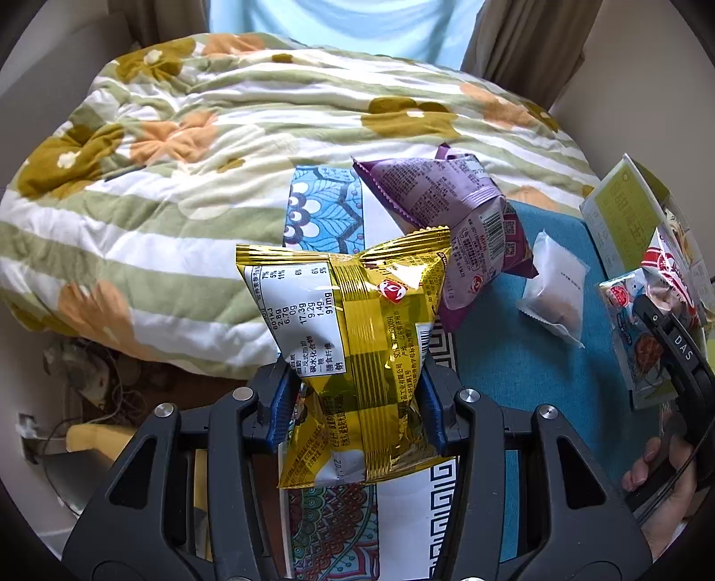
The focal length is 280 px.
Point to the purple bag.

(464, 214)

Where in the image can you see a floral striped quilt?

(201, 148)

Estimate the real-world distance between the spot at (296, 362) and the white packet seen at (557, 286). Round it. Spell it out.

Twenty-two centimetres.

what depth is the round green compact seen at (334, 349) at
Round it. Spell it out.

Not in frame.

